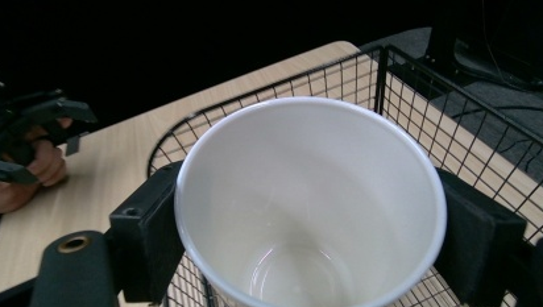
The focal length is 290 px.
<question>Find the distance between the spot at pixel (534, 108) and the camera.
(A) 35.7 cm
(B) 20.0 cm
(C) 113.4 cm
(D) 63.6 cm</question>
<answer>C</answer>
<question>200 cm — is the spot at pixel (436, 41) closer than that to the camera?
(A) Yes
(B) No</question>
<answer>A</answer>
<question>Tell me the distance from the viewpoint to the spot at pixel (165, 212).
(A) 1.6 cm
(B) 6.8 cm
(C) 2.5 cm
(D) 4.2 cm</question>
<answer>B</answer>
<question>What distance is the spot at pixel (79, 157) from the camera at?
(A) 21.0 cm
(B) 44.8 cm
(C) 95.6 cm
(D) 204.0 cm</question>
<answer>B</answer>
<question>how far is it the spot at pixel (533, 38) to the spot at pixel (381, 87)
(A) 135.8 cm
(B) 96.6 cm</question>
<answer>A</answer>
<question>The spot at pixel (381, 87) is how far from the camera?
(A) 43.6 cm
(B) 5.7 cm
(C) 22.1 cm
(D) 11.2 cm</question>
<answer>C</answer>
